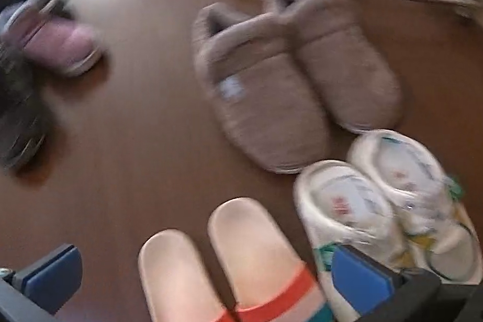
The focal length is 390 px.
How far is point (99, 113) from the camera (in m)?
0.63
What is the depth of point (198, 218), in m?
0.51
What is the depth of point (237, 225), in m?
0.47
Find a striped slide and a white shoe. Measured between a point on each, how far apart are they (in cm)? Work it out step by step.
Striped slide: pixel (282, 310), depth ≈ 37.5 cm
White shoe: pixel (401, 166), depth ≈ 43.5 cm
Gap in the image plane ≈ 21.4 cm
Depth gap = 43.5 - 37.5 = 6.0 cm
Total distance = sqrt(gap in the image plane^2 + depth gap^2) = sqrt(21.4^2 + 6.0^2) = 22.2 cm
